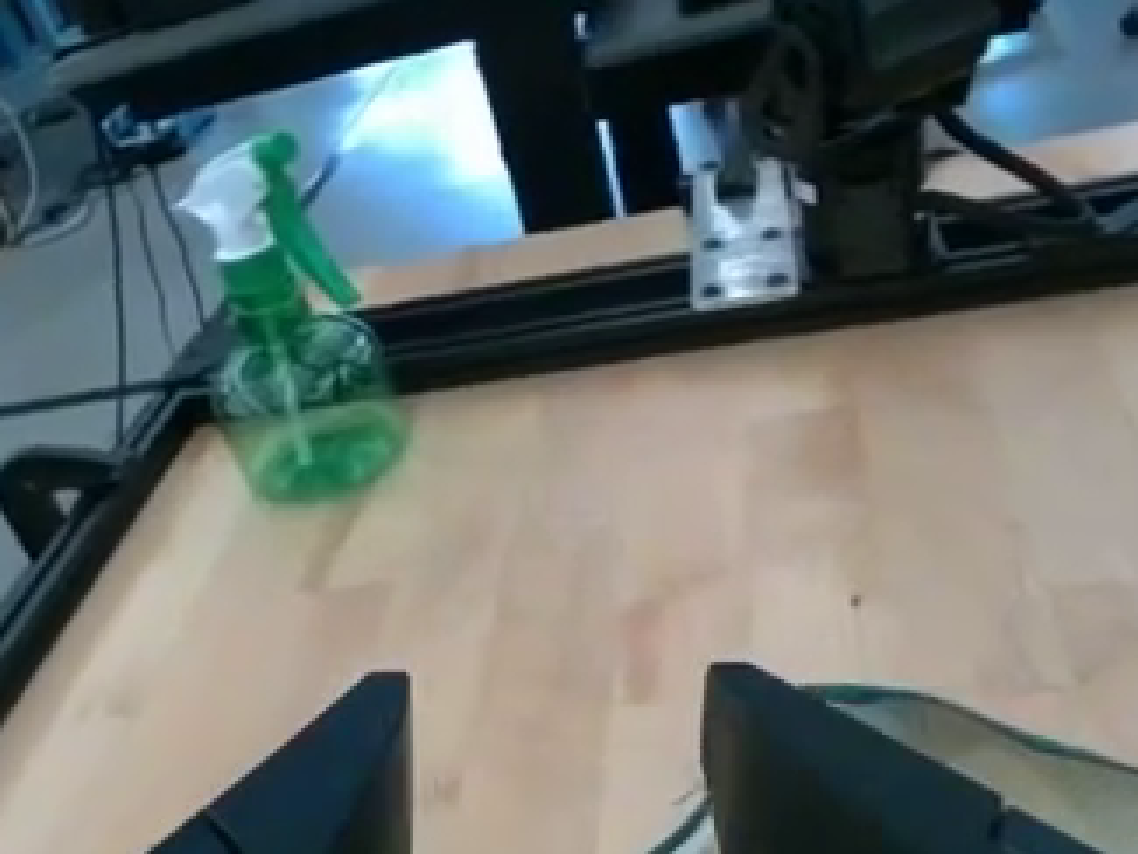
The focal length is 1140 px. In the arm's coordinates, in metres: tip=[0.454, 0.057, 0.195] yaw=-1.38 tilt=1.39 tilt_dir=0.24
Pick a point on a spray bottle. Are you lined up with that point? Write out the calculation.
Spray bottle: at (306, 393)
Going straight down, the gripper lands: below the image
Offset right in the image ~ -0.111 m
Offset up in the image ~ 0.399 m
Image right, in the arm's axes = (cos(yaw), sin(yaw)) = (cos(-1.38), sin(-1.38)) = (0.190, -0.982)
Image up, in the arm's axes = (-sin(yaw), cos(yaw)) = (0.982, 0.190)
Move = offset right * image right + offset up * image up = -0.111 * (0.190, -0.982) + 0.399 * (0.982, 0.190) = (0.371, 0.185) m
Target = tip + move = (0.454, 0.057) + (0.371, 0.185) = (0.825, 0.242) m
Distance to move = sqrt(0.371**2 + 0.185**2) = 0.415 m
Lined up (within 0.02 m)? 0.415 >= 0.02, so no
